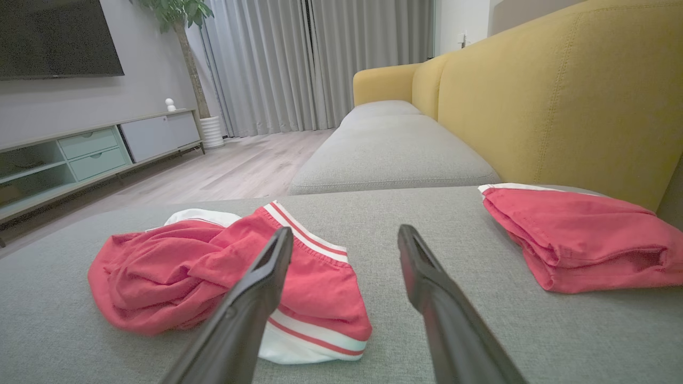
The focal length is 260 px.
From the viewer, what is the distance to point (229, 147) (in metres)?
3.170

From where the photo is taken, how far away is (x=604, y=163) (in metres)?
0.502

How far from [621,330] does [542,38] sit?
1.923 feet

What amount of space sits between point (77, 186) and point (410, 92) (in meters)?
2.764

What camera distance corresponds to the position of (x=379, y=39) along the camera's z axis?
124.71 inches

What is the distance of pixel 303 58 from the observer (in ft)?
11.113

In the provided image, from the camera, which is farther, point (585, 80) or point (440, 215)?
point (585, 80)

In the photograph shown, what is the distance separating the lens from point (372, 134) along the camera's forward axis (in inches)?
39.05

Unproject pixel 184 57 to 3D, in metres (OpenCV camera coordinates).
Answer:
(-1.765, -1.750, 2.896)

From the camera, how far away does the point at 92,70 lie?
1.991 metres

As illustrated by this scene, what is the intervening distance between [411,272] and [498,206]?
0.885ft

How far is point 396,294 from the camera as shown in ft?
0.778

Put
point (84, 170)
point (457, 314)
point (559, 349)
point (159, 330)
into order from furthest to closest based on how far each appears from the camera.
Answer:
point (84, 170)
point (159, 330)
point (559, 349)
point (457, 314)

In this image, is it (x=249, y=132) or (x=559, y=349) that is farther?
(x=249, y=132)

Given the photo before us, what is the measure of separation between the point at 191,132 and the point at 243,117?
1.212 meters

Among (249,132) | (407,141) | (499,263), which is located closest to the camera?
(499,263)

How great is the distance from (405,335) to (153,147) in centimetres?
278.2

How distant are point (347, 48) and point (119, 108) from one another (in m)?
2.542

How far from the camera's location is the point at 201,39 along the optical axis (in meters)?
3.427

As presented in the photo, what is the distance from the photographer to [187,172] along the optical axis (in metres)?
2.334

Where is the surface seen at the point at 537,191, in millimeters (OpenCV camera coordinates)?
(239, -26, 315)

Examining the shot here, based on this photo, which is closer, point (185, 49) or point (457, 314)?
point (457, 314)

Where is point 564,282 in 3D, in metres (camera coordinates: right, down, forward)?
(0.191, 0.060, 0.219)
